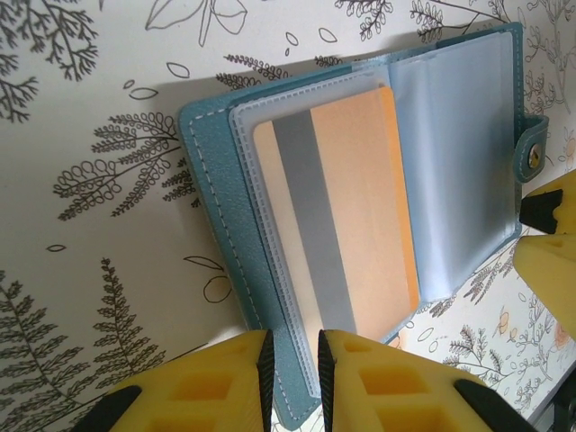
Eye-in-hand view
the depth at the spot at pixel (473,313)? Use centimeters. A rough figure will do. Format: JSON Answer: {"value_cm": 18}
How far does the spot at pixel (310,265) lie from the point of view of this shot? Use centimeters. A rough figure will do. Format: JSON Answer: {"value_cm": 10}
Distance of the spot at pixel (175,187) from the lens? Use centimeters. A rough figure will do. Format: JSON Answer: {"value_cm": 9}
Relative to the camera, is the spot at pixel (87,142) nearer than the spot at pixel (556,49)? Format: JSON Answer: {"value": true}
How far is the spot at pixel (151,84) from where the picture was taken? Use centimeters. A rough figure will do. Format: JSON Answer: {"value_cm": 8}
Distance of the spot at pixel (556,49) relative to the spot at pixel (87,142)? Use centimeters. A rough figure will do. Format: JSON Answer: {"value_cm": 23}
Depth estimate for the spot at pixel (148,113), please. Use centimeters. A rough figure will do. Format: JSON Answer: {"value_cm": 8}
